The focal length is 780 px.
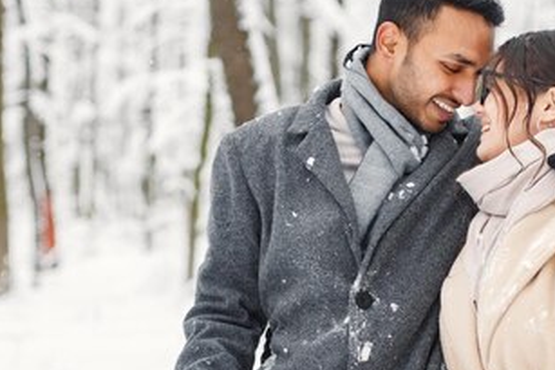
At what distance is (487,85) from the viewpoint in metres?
2.01

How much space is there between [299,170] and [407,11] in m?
0.57

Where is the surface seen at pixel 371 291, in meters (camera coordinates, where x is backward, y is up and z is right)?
(-1.97, -0.27, 0.24)

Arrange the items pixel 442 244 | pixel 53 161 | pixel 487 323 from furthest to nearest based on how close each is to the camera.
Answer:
1. pixel 53 161
2. pixel 442 244
3. pixel 487 323

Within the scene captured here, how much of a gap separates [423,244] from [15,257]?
22951 mm

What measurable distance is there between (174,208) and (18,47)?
6.26 m

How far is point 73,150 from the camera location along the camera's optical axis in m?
29.8

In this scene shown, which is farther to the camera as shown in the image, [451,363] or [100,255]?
[100,255]

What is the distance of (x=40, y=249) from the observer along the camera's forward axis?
56.7 feet

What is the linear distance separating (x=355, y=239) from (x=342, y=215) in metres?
0.08

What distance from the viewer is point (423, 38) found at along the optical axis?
2237 mm

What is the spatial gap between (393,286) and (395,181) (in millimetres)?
308

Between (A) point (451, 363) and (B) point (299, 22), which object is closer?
(A) point (451, 363)

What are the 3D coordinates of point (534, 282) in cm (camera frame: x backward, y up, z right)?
(-169, -22, 58)

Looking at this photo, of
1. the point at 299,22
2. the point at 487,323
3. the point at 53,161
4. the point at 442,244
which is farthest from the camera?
the point at 53,161

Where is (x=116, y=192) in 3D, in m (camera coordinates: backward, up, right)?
(-38.80, -0.40, -7.73)

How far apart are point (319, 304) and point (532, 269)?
622mm

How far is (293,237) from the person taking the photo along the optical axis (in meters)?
2.13

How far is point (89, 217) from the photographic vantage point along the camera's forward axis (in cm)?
2930

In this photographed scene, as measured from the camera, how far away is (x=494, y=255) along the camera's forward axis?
182 centimetres

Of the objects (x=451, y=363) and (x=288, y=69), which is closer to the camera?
(x=451, y=363)

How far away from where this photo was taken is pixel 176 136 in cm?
1601

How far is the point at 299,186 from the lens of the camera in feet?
7.23
